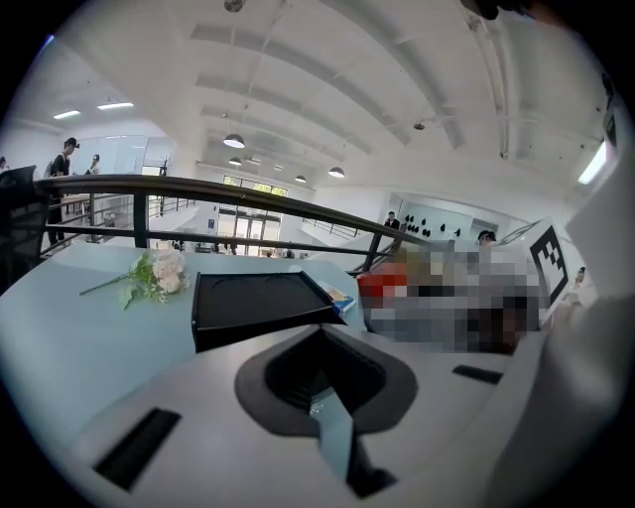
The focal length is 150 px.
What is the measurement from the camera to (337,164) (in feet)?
19.122

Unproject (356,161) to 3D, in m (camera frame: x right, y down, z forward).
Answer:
(1.458, -3.493, 5.094)

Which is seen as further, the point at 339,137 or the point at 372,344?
the point at 339,137

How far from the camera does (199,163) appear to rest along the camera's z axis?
4215mm

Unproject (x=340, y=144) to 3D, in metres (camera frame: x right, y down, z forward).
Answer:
(0.768, -3.718, 4.444)

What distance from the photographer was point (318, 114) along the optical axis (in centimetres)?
321.4

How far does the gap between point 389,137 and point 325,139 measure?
204.2 cm

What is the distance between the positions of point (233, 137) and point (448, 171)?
5298 millimetres

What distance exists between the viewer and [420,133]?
8.927ft

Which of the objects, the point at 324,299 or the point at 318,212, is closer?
the point at 324,299

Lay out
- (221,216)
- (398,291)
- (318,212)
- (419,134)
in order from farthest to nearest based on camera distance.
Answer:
(221,216) > (419,134) > (318,212) > (398,291)

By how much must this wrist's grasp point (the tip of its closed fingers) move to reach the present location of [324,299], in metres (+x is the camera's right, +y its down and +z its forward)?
(0.006, 0.043, 0.193)

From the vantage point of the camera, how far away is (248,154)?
482.1cm

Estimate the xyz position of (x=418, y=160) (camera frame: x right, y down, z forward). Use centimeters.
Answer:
(288.3, -268.0, 344.9)

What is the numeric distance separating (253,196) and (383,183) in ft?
16.181

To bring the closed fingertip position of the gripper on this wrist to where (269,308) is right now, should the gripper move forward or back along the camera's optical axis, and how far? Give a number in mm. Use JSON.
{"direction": "forward", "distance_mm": 127}

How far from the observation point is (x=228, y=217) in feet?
18.661

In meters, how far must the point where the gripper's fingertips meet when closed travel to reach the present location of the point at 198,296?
0.219

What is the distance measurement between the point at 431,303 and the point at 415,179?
493.7 cm

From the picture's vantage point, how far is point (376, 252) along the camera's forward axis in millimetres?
1169

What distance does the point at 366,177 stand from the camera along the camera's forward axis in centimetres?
484.6

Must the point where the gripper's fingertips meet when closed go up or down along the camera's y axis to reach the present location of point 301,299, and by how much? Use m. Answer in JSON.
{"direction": "down", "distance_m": 0.038}

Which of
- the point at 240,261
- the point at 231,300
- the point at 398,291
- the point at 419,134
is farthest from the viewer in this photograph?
the point at 419,134

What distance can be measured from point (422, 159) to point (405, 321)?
16.882 ft

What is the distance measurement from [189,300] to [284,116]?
508.0cm

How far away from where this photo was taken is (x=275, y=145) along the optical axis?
4.764m

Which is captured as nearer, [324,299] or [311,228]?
[324,299]
